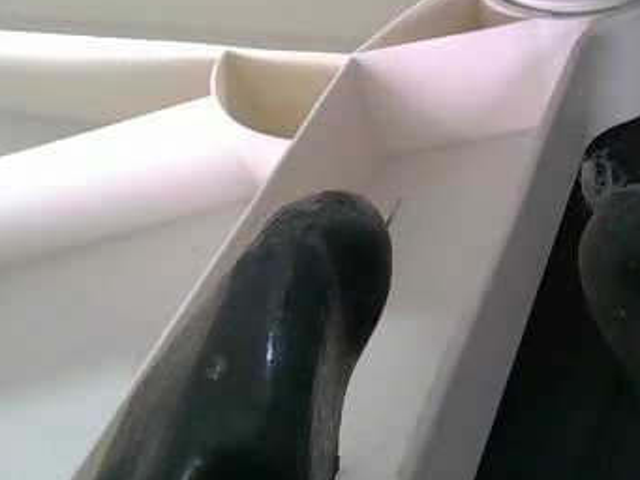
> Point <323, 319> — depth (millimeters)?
Somewhere near 73 millimeters.
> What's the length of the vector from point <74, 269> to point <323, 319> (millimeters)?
Around 184 millimeters, point to point.
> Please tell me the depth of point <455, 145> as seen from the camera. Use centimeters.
22.4 centimeters.
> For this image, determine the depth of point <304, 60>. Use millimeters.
Roughly 223 millimeters from the viewpoint.
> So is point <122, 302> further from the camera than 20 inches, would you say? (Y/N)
N.
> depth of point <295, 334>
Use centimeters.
That's 6.8 centimeters.
